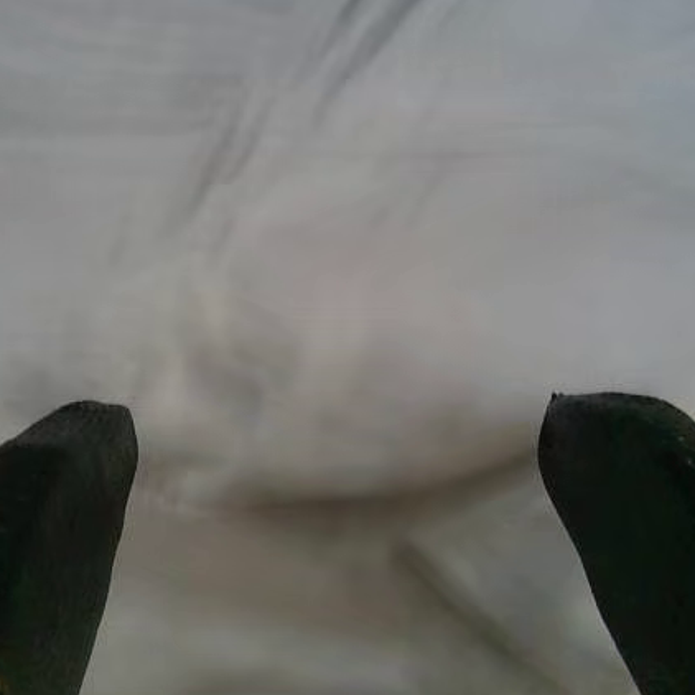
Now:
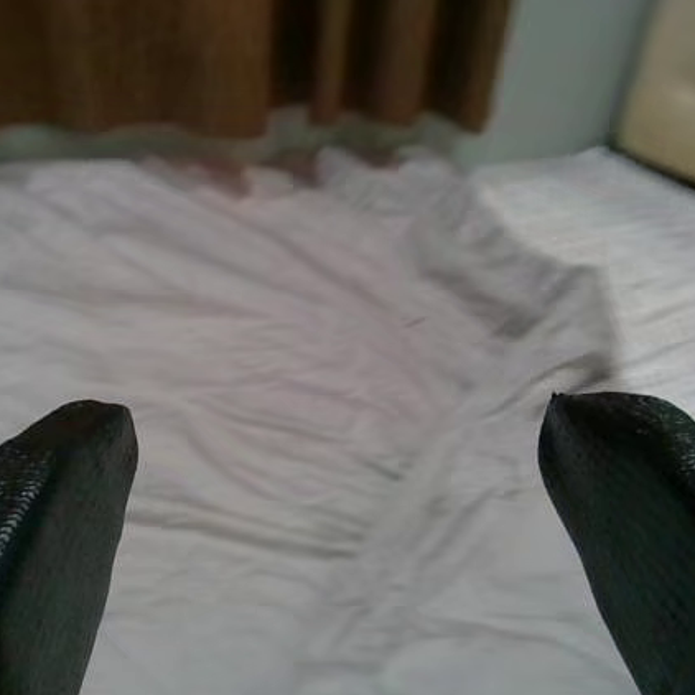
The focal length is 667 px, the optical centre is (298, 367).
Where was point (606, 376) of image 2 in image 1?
out of view
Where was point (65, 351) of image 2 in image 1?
out of view
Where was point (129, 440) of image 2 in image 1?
on the gripper
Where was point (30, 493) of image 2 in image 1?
on the gripper
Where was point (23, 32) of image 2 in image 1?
out of view
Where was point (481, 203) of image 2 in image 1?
out of view
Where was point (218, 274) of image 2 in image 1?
out of view
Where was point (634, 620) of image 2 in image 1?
on the gripper
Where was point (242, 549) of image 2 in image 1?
[85, 144]
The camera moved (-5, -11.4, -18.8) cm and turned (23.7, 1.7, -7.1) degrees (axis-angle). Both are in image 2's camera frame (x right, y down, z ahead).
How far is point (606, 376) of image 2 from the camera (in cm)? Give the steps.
Match in image 1: out of view, so can't triangulate
Depth by eye ≈ 62.2 cm
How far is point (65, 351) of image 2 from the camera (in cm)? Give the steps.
Match in image 1: out of view, so can't triangulate
Depth by eye ≈ 63.7 cm
